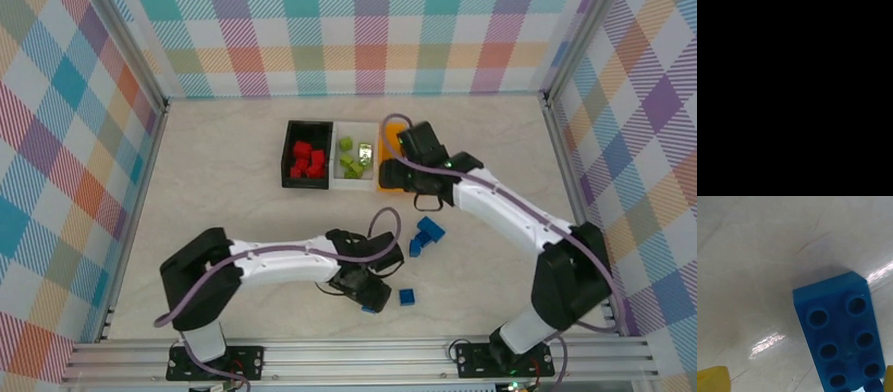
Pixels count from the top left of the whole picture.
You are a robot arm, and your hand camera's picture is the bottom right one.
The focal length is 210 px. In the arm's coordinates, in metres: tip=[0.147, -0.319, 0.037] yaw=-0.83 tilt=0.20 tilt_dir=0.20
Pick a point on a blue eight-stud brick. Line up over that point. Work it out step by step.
Blue eight-stud brick: at (843, 339)
Spot straight below the gripper: (801, 350)
Offset right in the picture: about 0.016 m
Offset up in the picture: about 0.016 m
Picture right, in the arm's axes = (cos(yaw), sin(yaw)) = (cos(-0.83), sin(-0.83)) = (0.675, -0.738)
Picture up, in the arm's axes = (-sin(yaw), cos(yaw)) = (0.738, 0.675)
Move = offset right * picture right + offset up * picture up = 0.016 * (0.675, -0.738) + 0.016 * (0.738, 0.675) = (0.023, -0.001) m
Goal = tip + move = (0.147, -0.319) + (0.023, -0.001) = (0.170, -0.320) m
Length of the move = sqrt(0.023^2 + (-0.001)^2) = 0.023 m
Lined up to begin with (within 0.02 m)? 0.023 >= 0.02, so no
